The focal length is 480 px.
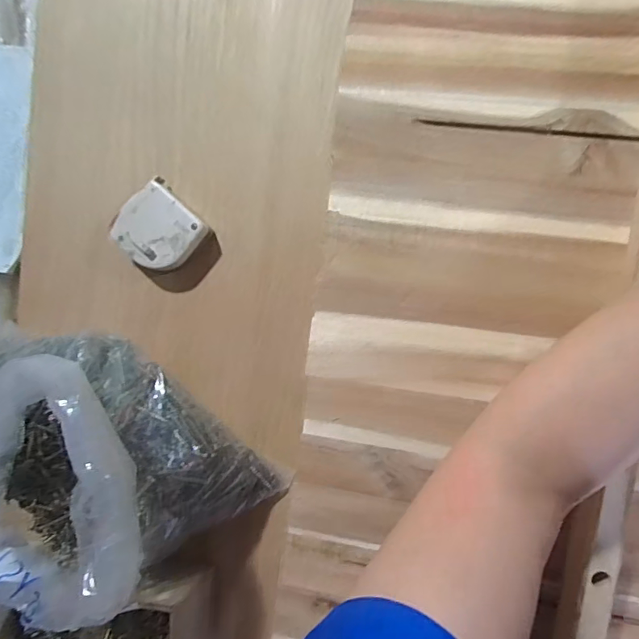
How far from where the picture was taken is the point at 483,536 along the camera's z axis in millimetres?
210

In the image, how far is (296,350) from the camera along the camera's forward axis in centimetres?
40.0

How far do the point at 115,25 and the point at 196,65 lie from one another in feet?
0.261

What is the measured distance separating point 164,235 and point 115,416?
0.151m

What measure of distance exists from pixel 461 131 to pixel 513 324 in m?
0.147

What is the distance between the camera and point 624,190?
33.3 cm

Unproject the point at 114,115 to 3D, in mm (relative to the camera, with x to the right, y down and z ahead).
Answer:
(-176, -173, 450)

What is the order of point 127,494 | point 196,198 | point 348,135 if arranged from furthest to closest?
point 196,198
point 348,135
point 127,494

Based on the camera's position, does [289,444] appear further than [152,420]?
Yes

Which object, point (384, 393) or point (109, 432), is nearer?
point (109, 432)

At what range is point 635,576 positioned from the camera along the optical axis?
1.042 feet

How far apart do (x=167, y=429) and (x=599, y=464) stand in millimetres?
283

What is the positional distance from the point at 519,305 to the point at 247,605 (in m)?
0.343

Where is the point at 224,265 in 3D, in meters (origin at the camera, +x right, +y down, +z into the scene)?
(-0.079, -0.043, 0.422)

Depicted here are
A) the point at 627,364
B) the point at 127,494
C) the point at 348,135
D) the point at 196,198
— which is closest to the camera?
the point at 627,364

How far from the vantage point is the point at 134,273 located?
0.439 m

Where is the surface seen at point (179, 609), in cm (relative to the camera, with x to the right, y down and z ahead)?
(-10.4, 21.7, 34.7)

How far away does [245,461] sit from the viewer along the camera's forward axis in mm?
381

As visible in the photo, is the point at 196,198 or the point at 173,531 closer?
the point at 173,531

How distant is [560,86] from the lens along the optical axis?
1.136 feet

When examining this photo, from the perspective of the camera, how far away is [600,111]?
338 mm

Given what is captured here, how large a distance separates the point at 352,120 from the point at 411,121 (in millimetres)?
45

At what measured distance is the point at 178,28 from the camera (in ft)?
1.429
